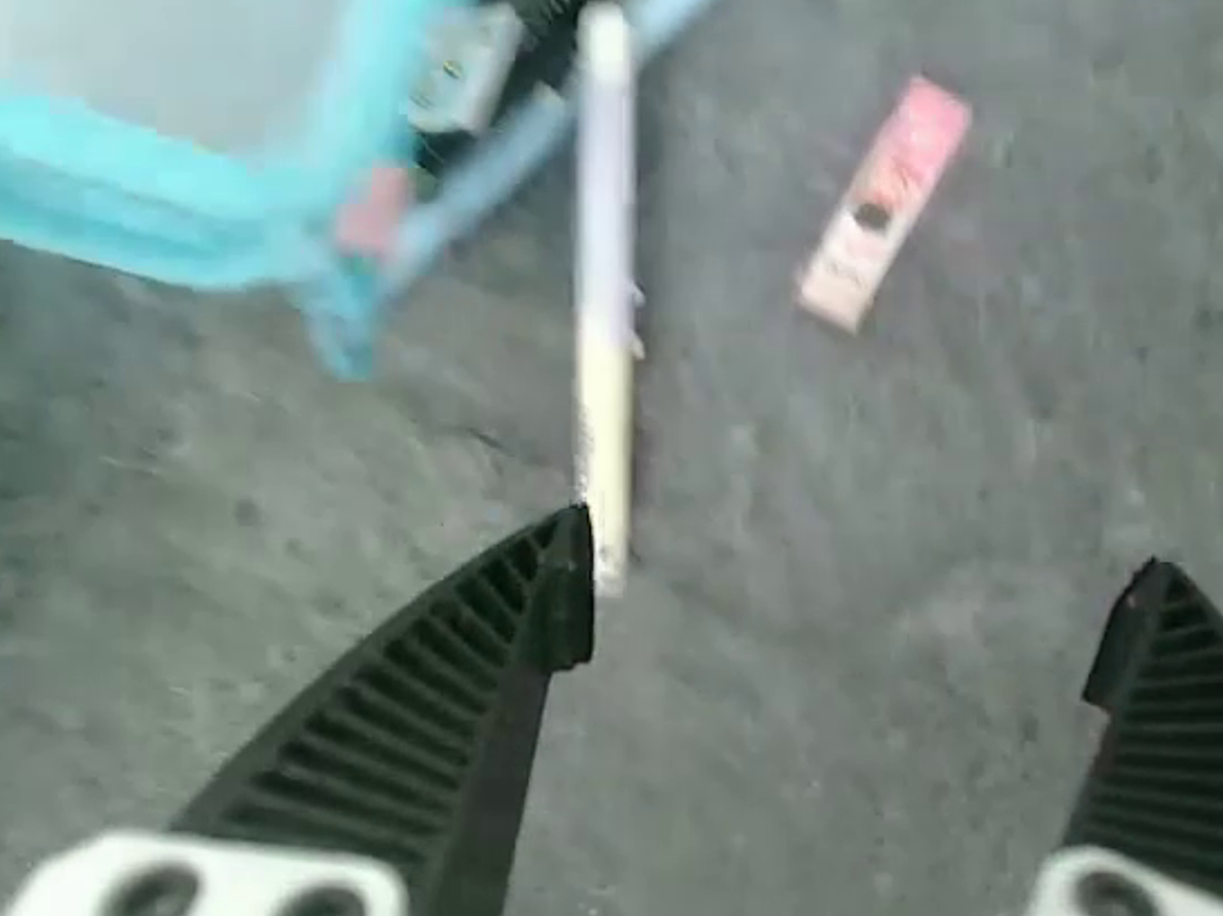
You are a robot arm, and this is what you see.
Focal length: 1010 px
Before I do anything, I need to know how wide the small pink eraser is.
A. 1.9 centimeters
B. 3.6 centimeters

A. 1.9 centimeters

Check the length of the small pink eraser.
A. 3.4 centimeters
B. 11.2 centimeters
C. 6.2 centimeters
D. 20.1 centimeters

C. 6.2 centimeters

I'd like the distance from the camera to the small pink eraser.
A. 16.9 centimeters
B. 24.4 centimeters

B. 24.4 centimeters

